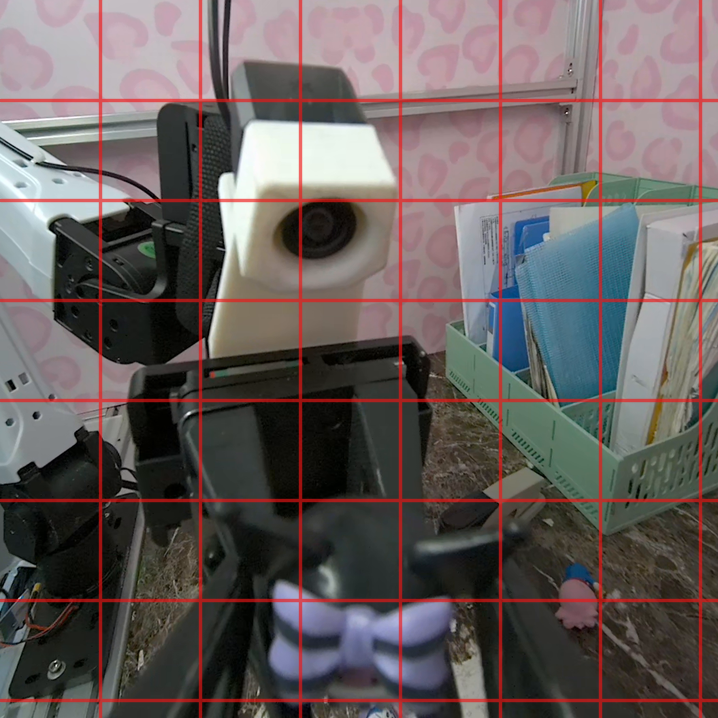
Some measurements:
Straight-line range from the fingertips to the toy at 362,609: 0.02 metres.
